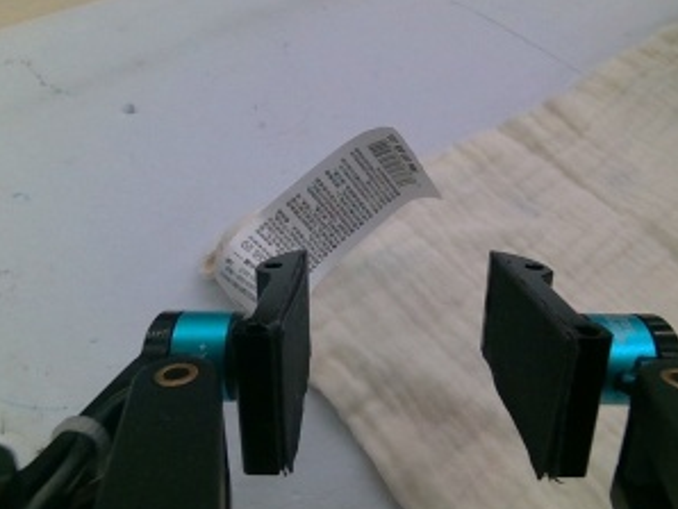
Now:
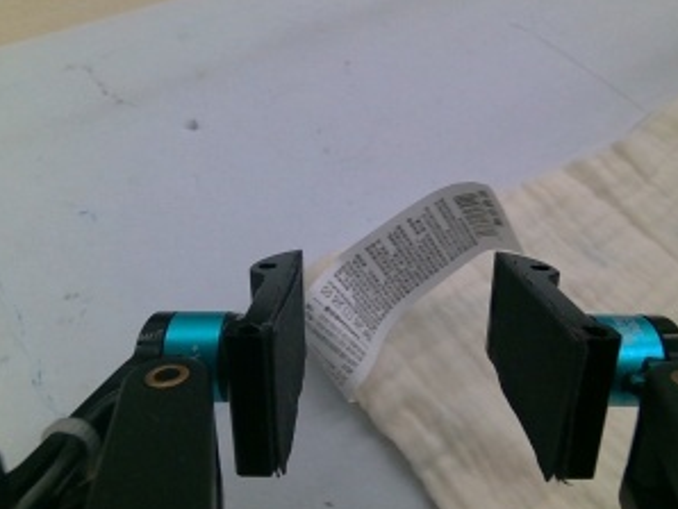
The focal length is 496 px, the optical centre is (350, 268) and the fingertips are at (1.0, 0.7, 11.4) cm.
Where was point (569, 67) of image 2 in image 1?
[505, 36]
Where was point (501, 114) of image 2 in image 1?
[436, 82]
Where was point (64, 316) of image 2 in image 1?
out of view
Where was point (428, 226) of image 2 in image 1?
[347, 177]
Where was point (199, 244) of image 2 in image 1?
[133, 218]
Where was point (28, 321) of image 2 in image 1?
out of view
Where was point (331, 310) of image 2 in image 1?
[251, 263]
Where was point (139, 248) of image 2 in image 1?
[73, 226]
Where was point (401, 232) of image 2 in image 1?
[321, 185]
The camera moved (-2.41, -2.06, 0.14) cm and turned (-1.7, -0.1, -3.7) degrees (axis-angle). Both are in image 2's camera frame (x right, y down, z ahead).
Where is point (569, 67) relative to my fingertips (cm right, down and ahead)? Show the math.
Same point in image 1: (505, 36)
Lens distortion: small
With the camera's turn undone = (505, 36) rotated by (1.7, 0.1, 3.7) degrees = (524, 28)
Parallax in x = 524 - 569 = -45 px
Pixels from centre = 524 - 350 = 174 px
Depth = (focal length * move right - pixels from centre * move ahead) / parallax = (496 * (-2.41) - 174 * 0.14) / (-45) = (-1195.36 - 24.36) / (-45) = -1219.72 / (-45) = 27.1 cm
Right of the camera: about 12.1 cm
Down from the camera: about -11.1 cm
Offset = (right, down, depth) - fingertips = (12.1, -11.1, 27.1) - (1.0, 0.7, 11.4) = (11.1, -11.8, 15.7) cm
Would closing now pinch that exact spot? no
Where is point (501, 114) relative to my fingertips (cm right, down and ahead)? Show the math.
Same point in image 1: (436, 82)
Lens distortion: small
With the camera's turn undone = (436, 82) rotated by (1.7, 0.1, 3.7) degrees = (450, 71)
Parallax in x = 450 - 501 = -51 px
Pixels from centre = 450 - 350 = 100 px
Depth = (focal length * move right - pixels from centre * move ahead) / parallax = (496 * (-2.41) - 100 * 0.14) / (-51) = (-1195.36 - 14) / (-51) = -1209.36 / (-51) = 23.7 cm
Right of the camera = (x - centre x) * depth / focal length = (501 - 350) * 23.7 / 496 = 7.2 cm
Down from the camera = (y - centre y) * depth / focal length = (114 - 268) * 23.7 / 496 = -7.4 cm
Offset = (right, down, depth) - fingertips = (7.2, -7.4, 23.7) - (1.0, 0.7, 11.4) = (6.2, -8.1, 12.3) cm
Would closing now pinch that exact spot? no
